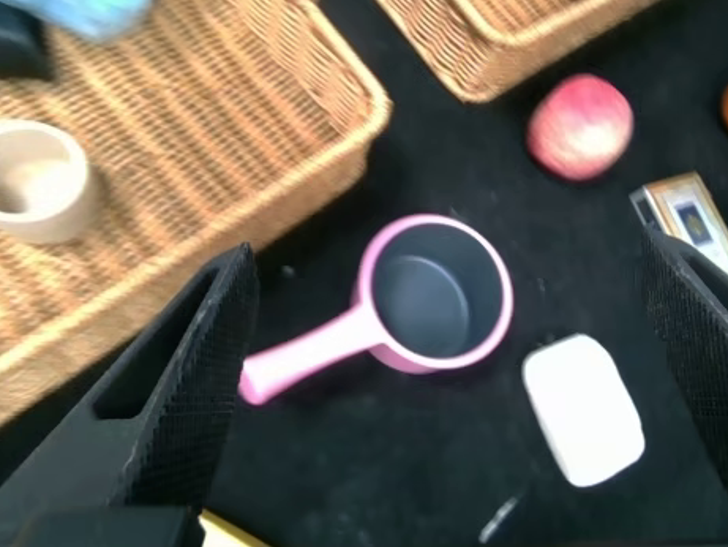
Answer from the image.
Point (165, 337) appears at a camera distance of 9 centimeters.
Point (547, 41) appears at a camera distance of 36 centimeters.
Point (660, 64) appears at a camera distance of 45 centimeters.
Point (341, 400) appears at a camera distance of 31 centimeters.
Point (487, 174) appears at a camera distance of 37 centimeters.
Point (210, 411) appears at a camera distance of 10 centimeters.
